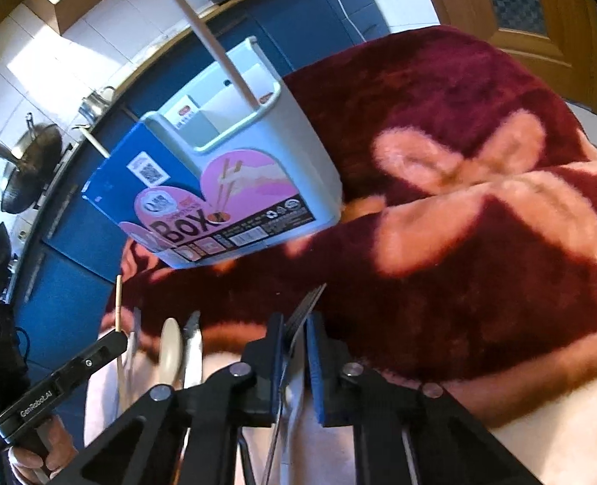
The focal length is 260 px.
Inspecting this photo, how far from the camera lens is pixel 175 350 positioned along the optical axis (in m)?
0.162

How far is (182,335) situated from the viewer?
174mm

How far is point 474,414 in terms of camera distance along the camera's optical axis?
70 mm

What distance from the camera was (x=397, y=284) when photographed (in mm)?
119

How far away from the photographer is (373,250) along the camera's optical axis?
13.6cm

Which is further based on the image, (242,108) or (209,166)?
(242,108)

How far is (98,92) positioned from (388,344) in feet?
3.794

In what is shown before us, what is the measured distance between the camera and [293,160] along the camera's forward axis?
13.6 cm

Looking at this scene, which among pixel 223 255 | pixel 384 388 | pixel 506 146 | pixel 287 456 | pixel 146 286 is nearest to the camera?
pixel 384 388

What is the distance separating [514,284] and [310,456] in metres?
0.123

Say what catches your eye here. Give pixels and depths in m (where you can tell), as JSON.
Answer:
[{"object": "steel kettle", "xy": [96, 105], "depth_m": 0.646}, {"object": "white cable", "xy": [339, 1]}, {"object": "dark wok", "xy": [33, 166]}, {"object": "fork", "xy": [305, 307], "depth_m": 0.128}]

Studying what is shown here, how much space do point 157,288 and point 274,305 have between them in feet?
0.501

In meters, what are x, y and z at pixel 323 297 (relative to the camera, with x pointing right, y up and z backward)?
(0.013, -0.029, -0.138)

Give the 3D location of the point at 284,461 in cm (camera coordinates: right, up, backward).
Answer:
(-0.6, -10.7, -9.4)

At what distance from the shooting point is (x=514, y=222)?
96mm

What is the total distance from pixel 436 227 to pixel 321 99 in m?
0.210

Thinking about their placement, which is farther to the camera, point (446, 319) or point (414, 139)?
point (414, 139)

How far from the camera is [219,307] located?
6.93 inches
